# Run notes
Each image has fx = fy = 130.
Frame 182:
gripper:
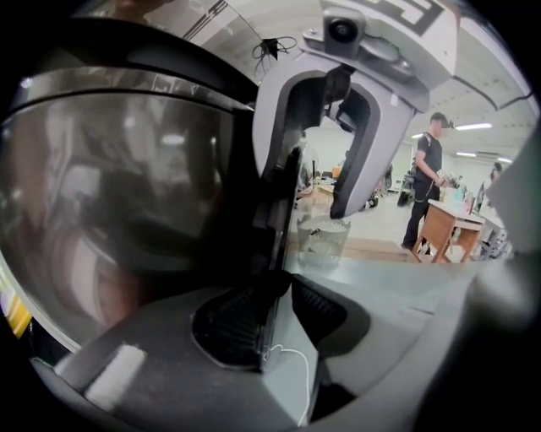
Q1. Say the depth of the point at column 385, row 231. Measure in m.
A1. 1.65

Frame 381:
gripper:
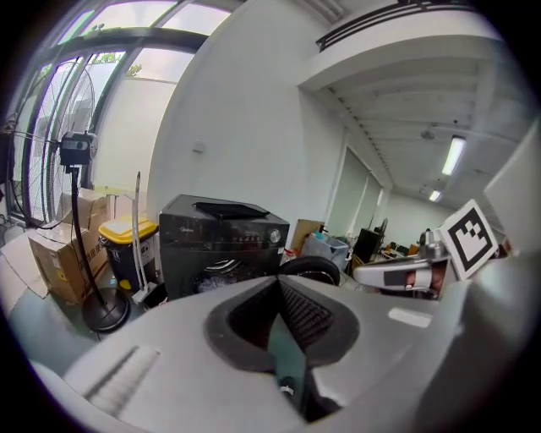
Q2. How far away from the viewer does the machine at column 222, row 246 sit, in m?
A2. 0.48

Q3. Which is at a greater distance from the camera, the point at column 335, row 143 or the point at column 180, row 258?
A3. point at column 335, row 143

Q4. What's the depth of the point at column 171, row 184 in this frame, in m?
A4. 0.87

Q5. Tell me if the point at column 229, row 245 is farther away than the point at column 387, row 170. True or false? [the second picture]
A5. False

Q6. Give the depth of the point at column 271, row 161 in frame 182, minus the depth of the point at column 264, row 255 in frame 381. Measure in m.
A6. -0.52

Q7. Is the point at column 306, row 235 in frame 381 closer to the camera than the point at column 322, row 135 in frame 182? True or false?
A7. True

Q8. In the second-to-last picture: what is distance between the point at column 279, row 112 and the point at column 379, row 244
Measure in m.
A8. 1.73

